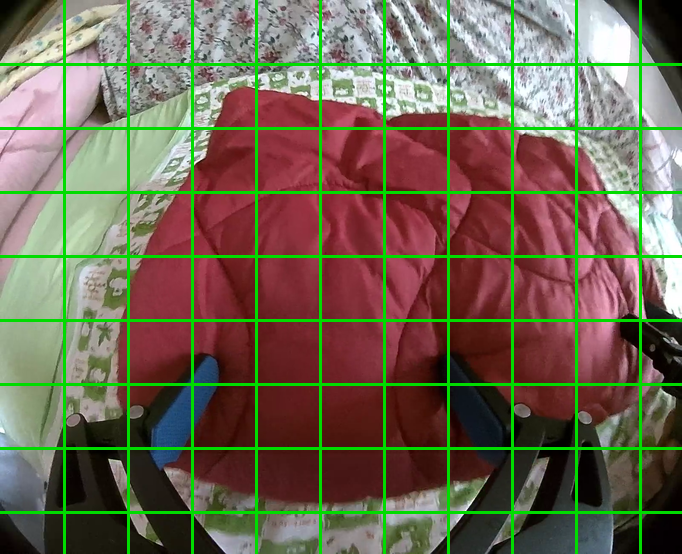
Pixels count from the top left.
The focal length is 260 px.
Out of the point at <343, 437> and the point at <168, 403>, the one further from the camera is the point at <343, 437>.
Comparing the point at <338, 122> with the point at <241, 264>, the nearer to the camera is the point at <241, 264>.
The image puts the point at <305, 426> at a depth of 89 mm.
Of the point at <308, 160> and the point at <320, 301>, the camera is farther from the point at <308, 160>.
